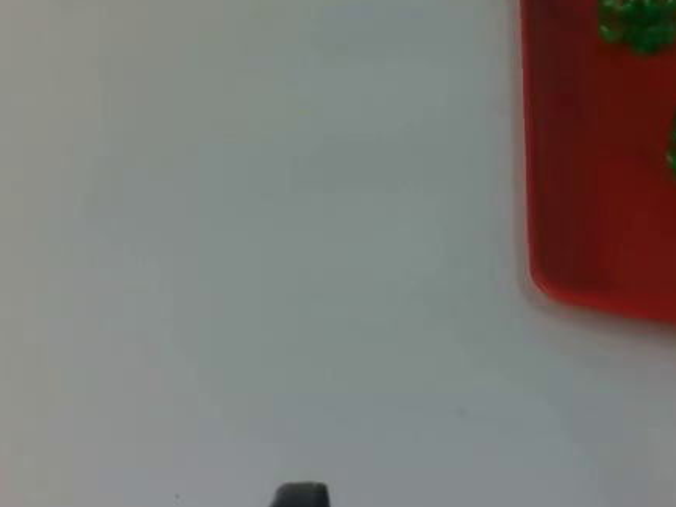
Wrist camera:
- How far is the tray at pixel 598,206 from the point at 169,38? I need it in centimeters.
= 31.9
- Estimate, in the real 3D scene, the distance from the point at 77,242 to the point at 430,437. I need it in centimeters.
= 23.4
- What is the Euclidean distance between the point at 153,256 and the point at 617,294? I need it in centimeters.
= 25.0
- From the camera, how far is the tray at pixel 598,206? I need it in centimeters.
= 53.5
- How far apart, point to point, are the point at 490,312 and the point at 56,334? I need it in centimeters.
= 22.7
